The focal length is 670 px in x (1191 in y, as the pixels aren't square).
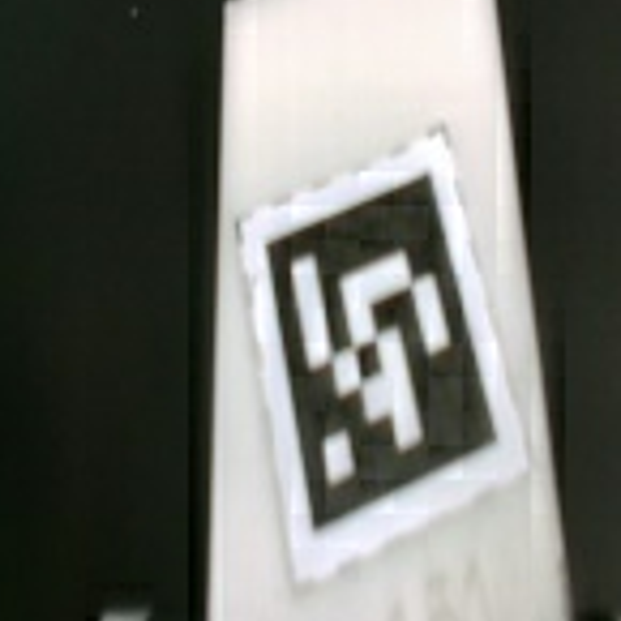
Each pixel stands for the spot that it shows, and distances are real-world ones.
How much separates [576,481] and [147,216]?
74 mm

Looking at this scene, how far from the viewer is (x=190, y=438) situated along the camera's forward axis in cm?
10.5

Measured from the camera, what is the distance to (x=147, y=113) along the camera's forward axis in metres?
0.122

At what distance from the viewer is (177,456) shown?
10.4 centimetres

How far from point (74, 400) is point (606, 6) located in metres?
0.107

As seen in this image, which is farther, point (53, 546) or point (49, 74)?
point (49, 74)

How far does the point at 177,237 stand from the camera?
0.378 ft

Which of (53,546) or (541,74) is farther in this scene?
(541,74)

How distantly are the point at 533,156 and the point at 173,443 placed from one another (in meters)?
0.069

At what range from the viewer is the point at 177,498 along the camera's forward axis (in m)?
0.102

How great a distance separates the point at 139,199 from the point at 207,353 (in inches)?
0.83

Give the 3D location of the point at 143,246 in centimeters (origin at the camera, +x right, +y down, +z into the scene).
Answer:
(-2.8, -0.6, 11.4)

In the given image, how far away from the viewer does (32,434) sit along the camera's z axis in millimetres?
106

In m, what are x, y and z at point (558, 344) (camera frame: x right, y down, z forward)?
(0.041, 0.003, 0.110)

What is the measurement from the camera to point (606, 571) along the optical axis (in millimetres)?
100

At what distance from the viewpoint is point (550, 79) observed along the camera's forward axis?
127 mm

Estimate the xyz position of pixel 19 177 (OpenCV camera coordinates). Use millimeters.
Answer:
(-50, -13, 119)

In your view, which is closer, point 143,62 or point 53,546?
point 53,546

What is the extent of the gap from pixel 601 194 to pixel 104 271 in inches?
3.40

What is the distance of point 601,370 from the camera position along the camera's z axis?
0.109m

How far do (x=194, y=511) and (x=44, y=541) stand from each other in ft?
0.071
